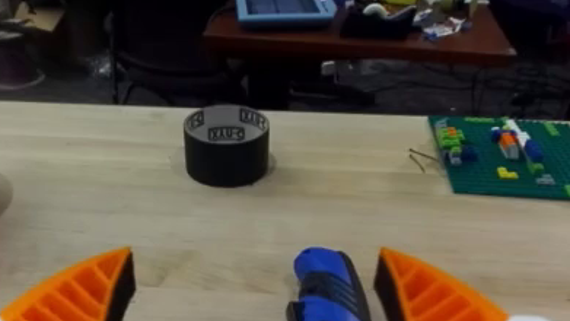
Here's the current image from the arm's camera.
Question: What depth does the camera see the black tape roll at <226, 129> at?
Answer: I'd say 53.7 cm.

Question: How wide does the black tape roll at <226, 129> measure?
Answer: Around 7.8 cm across.

